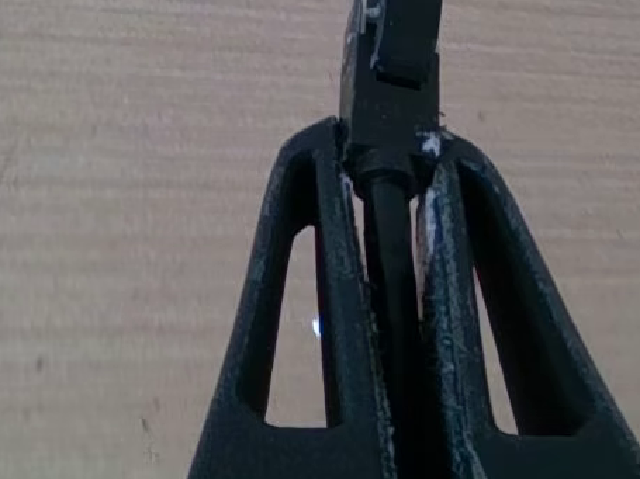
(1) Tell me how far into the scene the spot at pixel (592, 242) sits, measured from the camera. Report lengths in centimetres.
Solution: Around 23.8 centimetres.
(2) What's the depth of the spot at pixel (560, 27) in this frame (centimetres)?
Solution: Around 26.0 centimetres.
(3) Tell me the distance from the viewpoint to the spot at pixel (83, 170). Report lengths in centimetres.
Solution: Around 21.3 centimetres.
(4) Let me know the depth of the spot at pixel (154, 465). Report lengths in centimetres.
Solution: Around 19.8 centimetres.
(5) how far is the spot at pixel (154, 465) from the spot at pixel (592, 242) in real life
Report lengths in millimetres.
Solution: Around 124 millimetres.
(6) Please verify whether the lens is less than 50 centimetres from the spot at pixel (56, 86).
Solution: Yes.
